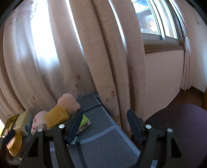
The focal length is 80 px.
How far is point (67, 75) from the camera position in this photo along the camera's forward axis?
0.29m

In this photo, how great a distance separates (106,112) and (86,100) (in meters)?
0.11

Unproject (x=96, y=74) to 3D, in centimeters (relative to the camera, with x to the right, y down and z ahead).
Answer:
(-1.9, -2.7, 22.8)

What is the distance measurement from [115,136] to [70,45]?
306 millimetres

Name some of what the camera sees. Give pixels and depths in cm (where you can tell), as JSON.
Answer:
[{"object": "purple seat", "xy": [182, 130]}, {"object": "green packet", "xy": [85, 121], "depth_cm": 18.5}, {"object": "sponge", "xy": [56, 117], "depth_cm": 17.2}, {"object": "puff", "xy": [68, 102], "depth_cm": 21.7}, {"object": "pink curtain", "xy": [103, 64], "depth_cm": 20.2}]

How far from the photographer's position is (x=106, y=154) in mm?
116

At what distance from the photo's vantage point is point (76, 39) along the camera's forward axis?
247 mm

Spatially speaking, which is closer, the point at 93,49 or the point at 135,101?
the point at 93,49

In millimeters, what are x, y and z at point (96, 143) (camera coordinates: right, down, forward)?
(-16, 130, 143)

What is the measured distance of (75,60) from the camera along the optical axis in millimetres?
276

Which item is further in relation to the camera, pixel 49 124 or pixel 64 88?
pixel 64 88

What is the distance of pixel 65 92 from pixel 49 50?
18.3 cm

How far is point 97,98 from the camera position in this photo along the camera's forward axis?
32.2cm

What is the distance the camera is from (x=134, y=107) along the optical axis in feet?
1.15

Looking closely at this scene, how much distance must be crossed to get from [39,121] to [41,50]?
247mm

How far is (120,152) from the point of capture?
0.11m

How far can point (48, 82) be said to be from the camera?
0.27m

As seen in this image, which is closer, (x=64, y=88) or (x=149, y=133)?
(x=149, y=133)
